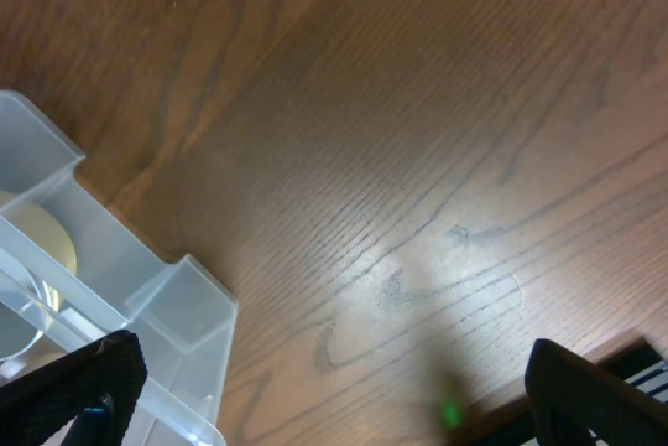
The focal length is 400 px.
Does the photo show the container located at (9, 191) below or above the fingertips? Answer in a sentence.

In the photo, the container located at (9, 191) is above the fingertips.

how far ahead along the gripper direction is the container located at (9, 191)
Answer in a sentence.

Depth-wise, along the approach, the container located at (9, 191) lies in front of the fingers by 20.9 centimetres.

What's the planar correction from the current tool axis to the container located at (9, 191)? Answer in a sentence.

The gripper should go 24.3 centimetres to the left and 3.3 centimetres down.

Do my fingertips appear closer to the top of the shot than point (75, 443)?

Yes.

